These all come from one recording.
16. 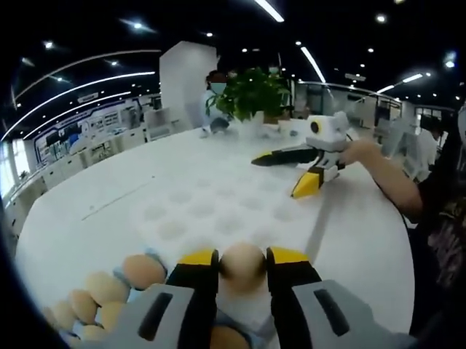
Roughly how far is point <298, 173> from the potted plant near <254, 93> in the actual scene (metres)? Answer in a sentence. The real-world distance between point <298, 173> and the potted plant near <254, 93> is approximately 0.458 m.
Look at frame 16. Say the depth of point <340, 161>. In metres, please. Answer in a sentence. Seen from the camera, point <340, 161> lies at a depth of 0.239 m.
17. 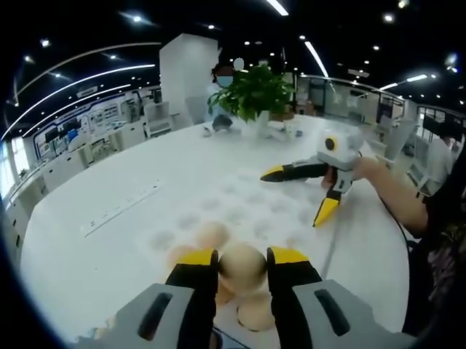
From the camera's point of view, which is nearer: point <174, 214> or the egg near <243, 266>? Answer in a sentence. Depth-wise, of point <174, 214> and the egg near <243, 266>, the nearer is the egg near <243, 266>.
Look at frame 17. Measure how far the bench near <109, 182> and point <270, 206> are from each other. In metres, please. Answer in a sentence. The bench near <109, 182> and point <270, 206> sit about 0.528 m from each other.
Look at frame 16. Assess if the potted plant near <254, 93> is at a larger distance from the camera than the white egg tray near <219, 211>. Yes.
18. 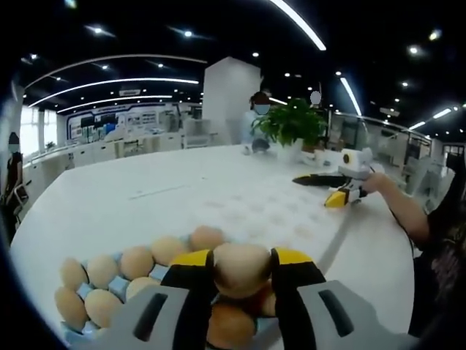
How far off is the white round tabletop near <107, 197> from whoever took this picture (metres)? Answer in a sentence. From the lens, the white round tabletop near <107, 197> is about 0.314 m away.
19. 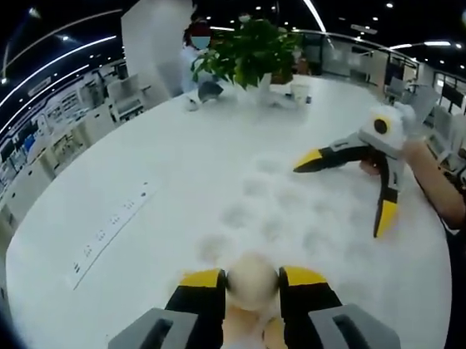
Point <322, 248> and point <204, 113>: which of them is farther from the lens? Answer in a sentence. Of point <322, 248> and point <204, 113>, the more remote from the camera is point <204, 113>.
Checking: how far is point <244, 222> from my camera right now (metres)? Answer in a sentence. The picture puts point <244, 222> at a depth of 0.202 m.
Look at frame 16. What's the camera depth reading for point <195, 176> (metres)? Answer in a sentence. The range from the camera to point <195, 176> is 0.370 m.
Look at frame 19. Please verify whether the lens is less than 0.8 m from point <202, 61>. Yes.
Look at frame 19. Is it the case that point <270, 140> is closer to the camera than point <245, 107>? Yes.
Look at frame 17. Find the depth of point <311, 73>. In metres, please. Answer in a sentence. From where the picture was taken, point <311, 73> is about 4.188 m away.
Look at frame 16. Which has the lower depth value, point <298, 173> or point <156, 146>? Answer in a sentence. For point <298, 173> versus point <156, 146>, closer to the camera is point <298, 173>.
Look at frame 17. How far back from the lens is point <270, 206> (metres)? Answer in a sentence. Point <270, 206> sits 0.246 m from the camera.
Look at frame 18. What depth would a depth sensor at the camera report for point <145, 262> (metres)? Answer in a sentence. In camera coordinates, point <145, 262> has a depth of 0.116 m.
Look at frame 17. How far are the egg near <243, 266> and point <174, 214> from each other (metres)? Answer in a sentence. Measured point to point, the egg near <243, 266> and point <174, 214> are 0.178 m apart.
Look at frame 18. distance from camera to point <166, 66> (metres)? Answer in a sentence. Along the camera's viewing axis, point <166, 66> is 3.237 m out.
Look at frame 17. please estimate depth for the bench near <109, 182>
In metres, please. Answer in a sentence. Along the camera's viewing axis, the bench near <109, 182> is 0.399 m out.
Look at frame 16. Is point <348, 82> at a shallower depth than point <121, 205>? No.
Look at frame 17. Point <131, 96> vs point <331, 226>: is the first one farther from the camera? Yes.
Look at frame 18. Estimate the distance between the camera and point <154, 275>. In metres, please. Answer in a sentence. The camera is separated from point <154, 275> by 0.110 m.
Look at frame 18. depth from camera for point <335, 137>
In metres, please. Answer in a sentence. The scene depth at point <335, 137> is 4.653 m.
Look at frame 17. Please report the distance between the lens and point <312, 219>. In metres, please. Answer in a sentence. Measured from the camera, point <312, 219> is 0.213 m away.
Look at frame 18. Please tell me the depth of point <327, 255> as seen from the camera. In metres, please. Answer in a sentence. Seen from the camera, point <327, 255> lies at a depth of 0.146 m.
